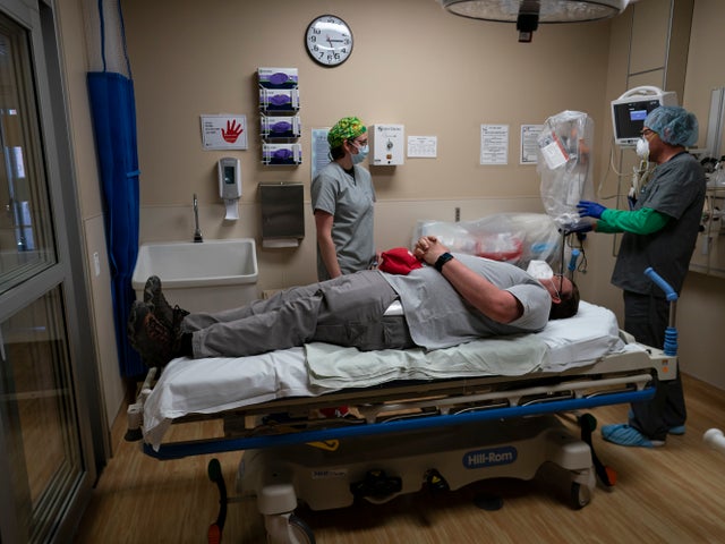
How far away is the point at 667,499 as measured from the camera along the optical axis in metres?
2.20

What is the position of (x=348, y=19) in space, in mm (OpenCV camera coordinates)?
(-84, -1508, 3316)

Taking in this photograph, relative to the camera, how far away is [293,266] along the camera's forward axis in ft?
11.4

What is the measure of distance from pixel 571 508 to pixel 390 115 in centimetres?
241

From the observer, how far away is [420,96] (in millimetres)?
3525

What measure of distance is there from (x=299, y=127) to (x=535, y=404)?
2120 mm

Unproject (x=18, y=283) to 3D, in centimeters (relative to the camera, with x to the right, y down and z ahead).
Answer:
(-103, 4, 166)

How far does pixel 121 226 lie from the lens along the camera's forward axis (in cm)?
280

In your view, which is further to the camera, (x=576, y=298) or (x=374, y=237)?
(x=374, y=237)

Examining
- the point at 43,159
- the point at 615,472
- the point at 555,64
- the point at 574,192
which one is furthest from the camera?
the point at 555,64

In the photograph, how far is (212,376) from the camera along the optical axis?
1668 mm

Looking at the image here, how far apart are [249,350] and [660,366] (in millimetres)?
1512

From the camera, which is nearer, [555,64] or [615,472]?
[615,472]

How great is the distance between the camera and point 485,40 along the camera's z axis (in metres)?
3.58

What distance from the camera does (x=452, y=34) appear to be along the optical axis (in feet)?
11.5

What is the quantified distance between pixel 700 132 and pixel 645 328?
52.0 inches

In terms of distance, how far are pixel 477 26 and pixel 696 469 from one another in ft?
9.09

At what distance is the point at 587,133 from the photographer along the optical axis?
9.98 ft

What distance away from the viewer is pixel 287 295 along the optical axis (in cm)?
209

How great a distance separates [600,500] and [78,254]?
230cm

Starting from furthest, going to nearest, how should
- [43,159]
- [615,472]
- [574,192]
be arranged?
[574,192]
[615,472]
[43,159]

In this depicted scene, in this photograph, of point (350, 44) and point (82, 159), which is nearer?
point (82, 159)

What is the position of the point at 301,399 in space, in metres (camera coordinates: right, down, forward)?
(-0.19, 0.41, 1.78)
